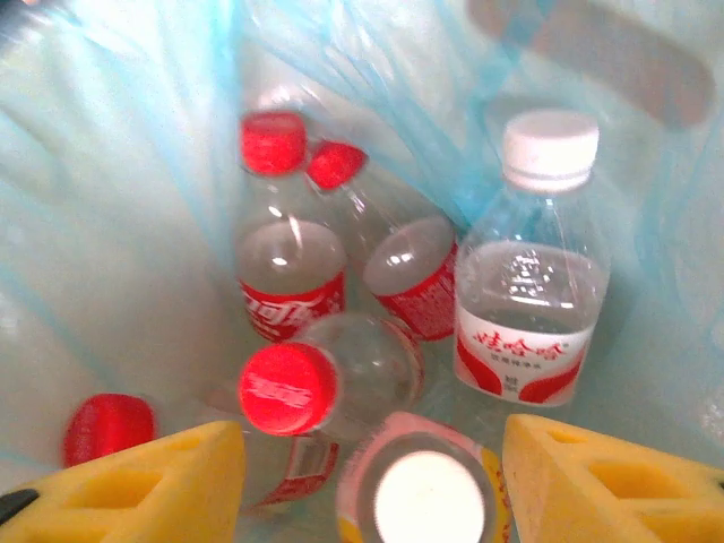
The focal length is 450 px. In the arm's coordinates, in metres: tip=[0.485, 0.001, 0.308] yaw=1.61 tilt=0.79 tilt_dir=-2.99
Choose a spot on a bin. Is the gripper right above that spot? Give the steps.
Bin: at (125, 95)
Spot straight below the gripper: (386, 436)
Gap right in the image: about -0.075 m
Gap up in the image: about 0.101 m
Image right, in the arm's axes = (cos(yaw), sin(yaw)) = (cos(1.61), sin(1.61)) = (-0.039, 0.999)
Image up, in the arm's axes = (-sin(yaw), cos(yaw)) = (-0.999, -0.039)
Move = gap right * image right + gap up * image up = -0.075 * (-0.039, 0.999) + 0.101 * (-0.999, -0.039) = (-0.098, -0.079) m
Target = tip + move = (0.485, 0.001) + (-0.098, -0.079) = (0.387, -0.078) m
Distance to move = sqrt((-0.098)^2 + (-0.079)^2) = 0.126 m
Lined up (within 0.02 m)? 0.126 >= 0.02, so no
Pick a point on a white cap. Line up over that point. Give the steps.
White cap: at (549, 144)
Spot straight below the gripper: (386, 436)
Gap right in the image: about 0.057 m
Gap up in the image: about 0.089 m
Image right, in the arm's axes = (cos(yaw), sin(yaw)) = (cos(1.61), sin(1.61)) = (-0.039, 0.999)
Image up, in the arm's axes = (-sin(yaw), cos(yaw)) = (-0.999, -0.039)
Move = gap right * image right + gap up * image up = 0.057 * (-0.039, 0.999) + 0.089 * (-0.999, -0.039) = (-0.091, 0.053) m
Target = tip + move = (0.485, 0.001) + (-0.091, 0.053) = (0.394, 0.054) m
Distance to move = sqrt((-0.091)^2 + 0.053^2) = 0.105 m
Lined up before the move (within 0.02 m)? 0.105 >= 0.02, so no
